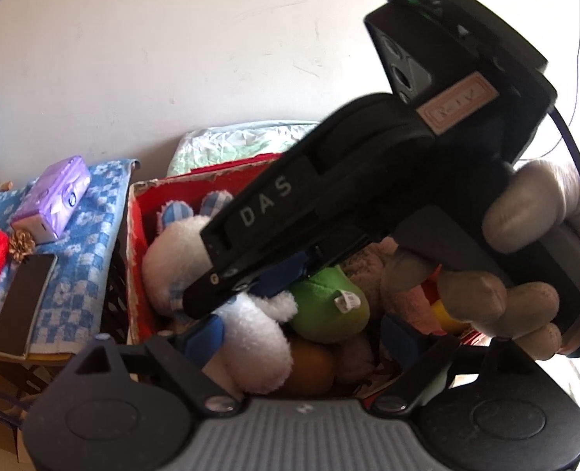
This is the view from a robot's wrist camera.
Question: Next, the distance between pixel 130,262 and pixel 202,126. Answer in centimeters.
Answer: My estimate is 52 centimeters.

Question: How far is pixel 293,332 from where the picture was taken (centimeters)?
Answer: Somewhere near 19 centimeters.

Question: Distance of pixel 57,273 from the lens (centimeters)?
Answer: I'd say 30 centimeters.

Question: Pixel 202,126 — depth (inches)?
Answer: Approximately 23 inches.

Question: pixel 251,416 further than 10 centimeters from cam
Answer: no

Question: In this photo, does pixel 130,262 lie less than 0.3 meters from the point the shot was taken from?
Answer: yes

